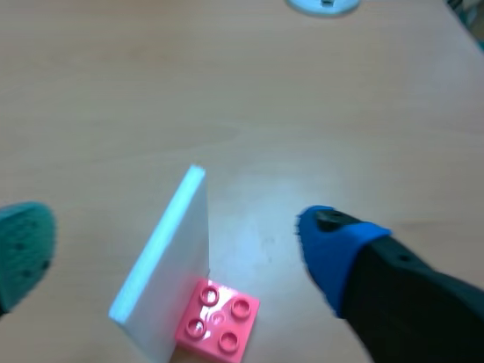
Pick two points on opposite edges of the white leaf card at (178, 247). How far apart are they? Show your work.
Actual size ≈ 5.5 cm
Edge pixels: (135, 343), (206, 187)
Size in the image = sqrt((206 - 135)^2 + (343 - 187)^2) = 171 px
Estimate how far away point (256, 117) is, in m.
0.262
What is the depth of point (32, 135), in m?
0.252
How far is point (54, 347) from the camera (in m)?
0.179
